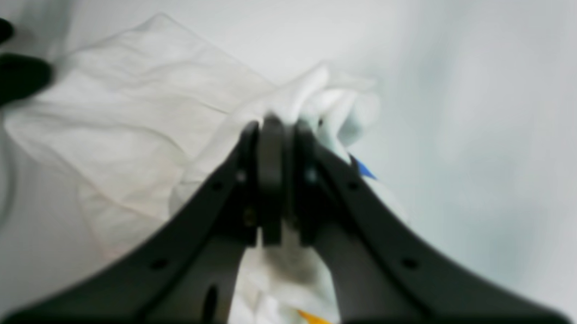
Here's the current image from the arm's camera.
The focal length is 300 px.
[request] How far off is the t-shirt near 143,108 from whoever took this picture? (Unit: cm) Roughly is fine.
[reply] 34cm
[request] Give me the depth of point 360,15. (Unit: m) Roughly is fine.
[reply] 0.33m
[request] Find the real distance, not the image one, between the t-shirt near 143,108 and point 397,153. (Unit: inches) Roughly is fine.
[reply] 11in
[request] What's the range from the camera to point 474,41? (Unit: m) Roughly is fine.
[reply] 0.31m
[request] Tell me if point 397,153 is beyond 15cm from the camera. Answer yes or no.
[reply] Yes
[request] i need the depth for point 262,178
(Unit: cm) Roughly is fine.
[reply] 9cm
